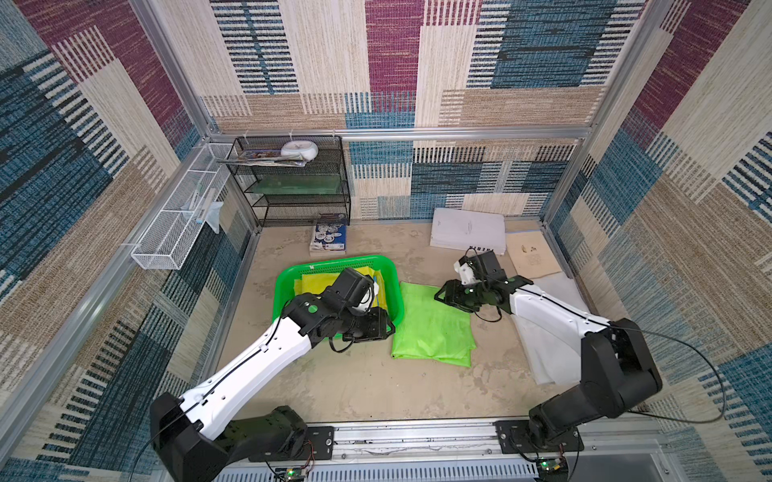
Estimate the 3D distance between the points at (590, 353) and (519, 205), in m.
0.87
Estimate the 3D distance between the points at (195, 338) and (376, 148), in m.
0.80
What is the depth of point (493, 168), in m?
1.09
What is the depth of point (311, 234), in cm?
116.2
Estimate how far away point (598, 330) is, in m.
0.48
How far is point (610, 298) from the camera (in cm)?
92.9
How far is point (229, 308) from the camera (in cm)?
104.8
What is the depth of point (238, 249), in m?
1.15
